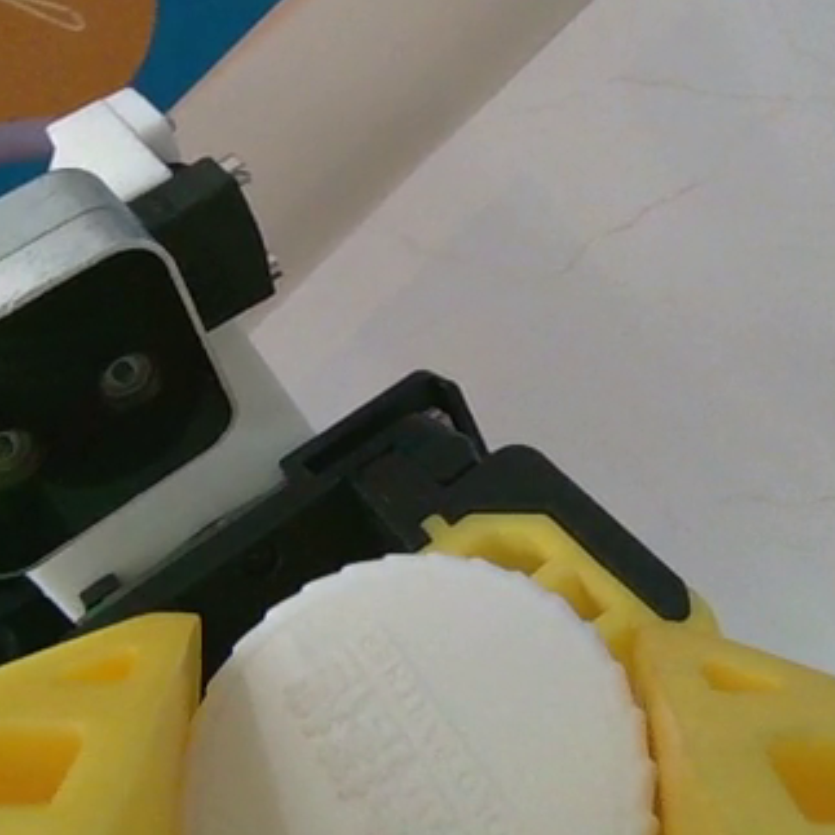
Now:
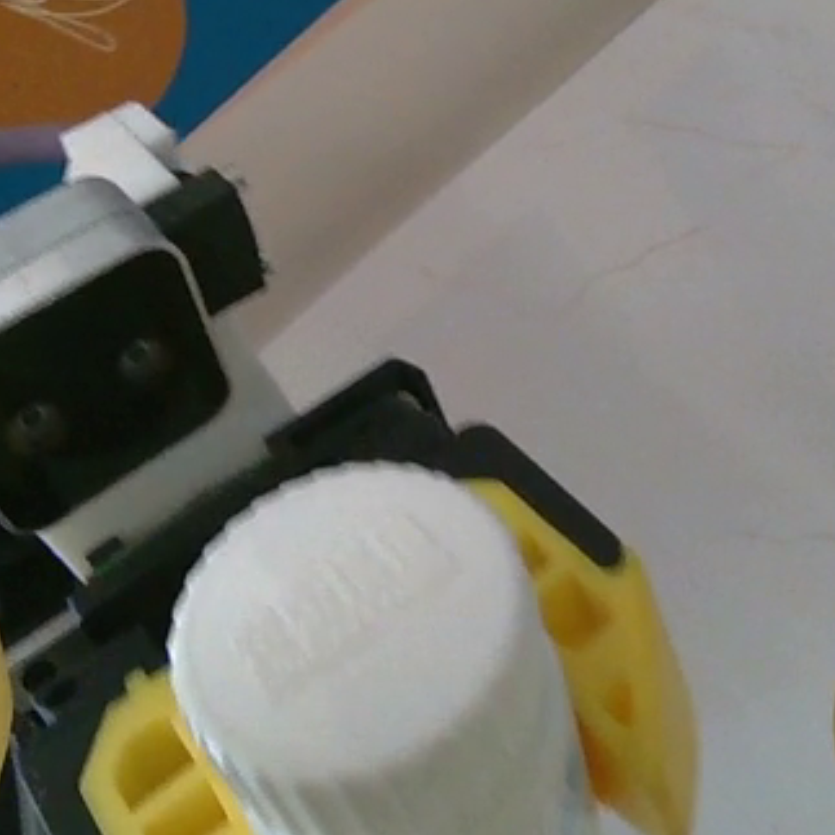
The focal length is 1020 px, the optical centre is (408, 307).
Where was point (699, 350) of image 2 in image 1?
[699, 311]
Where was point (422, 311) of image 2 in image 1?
[413, 284]
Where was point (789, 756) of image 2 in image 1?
hidden
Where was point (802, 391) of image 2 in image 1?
[808, 348]
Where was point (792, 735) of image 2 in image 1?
hidden
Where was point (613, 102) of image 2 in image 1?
[600, 60]
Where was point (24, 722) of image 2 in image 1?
moved
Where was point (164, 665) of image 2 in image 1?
hidden
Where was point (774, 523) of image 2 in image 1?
[784, 485]
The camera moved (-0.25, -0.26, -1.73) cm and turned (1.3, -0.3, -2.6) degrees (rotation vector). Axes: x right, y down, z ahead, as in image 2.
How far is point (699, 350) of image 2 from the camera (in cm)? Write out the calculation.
Match in image 1: (699, 311)
Lens distortion: small
Corrected for the turn = (699, 311) rotated by (-1.3, 0.3, 2.6) degrees = (704, 348)
Shift in x = 704 - 699 = 5 px, too small to triangulate
Depth by eye ≈ 51.5 cm
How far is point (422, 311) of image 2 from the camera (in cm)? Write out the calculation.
Match in image 1: (413, 284)
Lens distortion: small
Corrected for the turn = (413, 284) rotated by (-1.3, 0.3, 2.6) degrees = (419, 308)
Shift in x = 419 - 422 = -3 px, too small to triangulate
Depth by eye ≈ 65.7 cm
